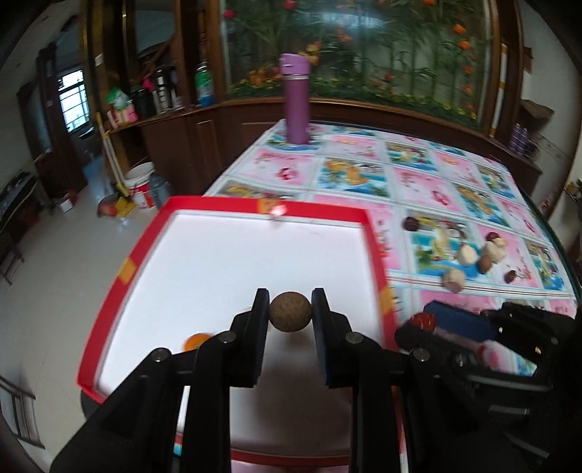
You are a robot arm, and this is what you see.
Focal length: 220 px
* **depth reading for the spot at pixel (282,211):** 26.4 cm
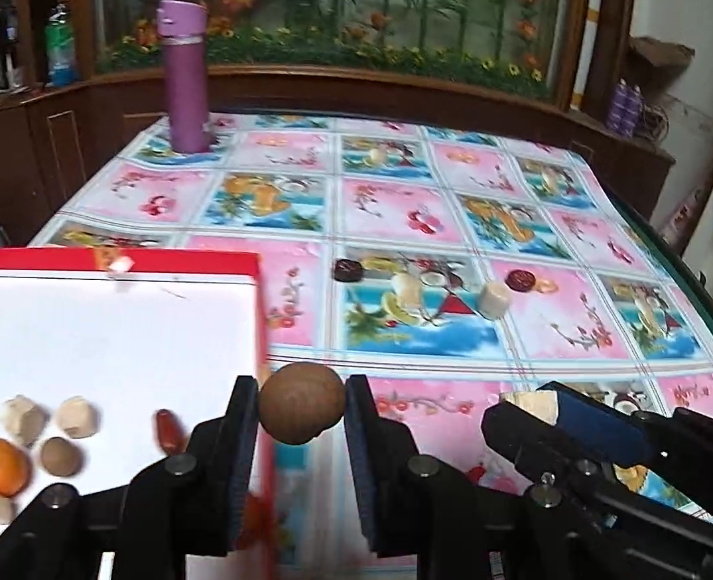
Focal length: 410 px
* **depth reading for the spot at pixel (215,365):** 24.7 cm
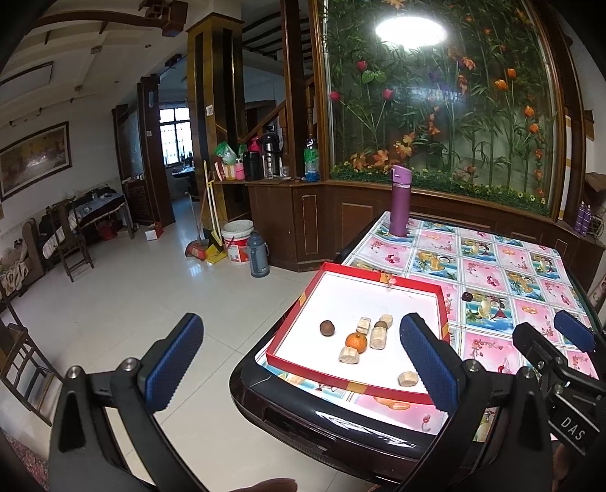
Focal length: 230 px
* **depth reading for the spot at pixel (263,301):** 160.8 cm
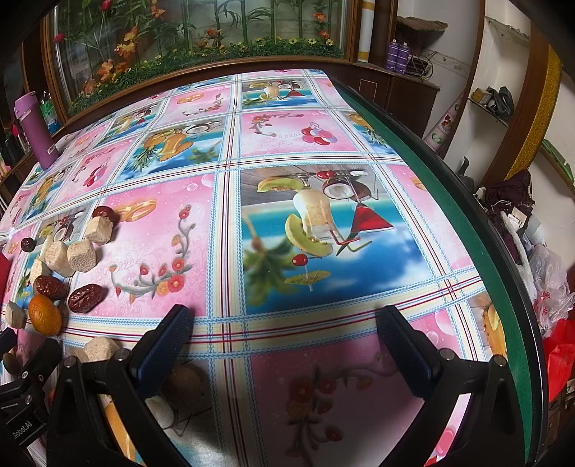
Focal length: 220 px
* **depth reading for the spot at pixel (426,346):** 6.8 cm
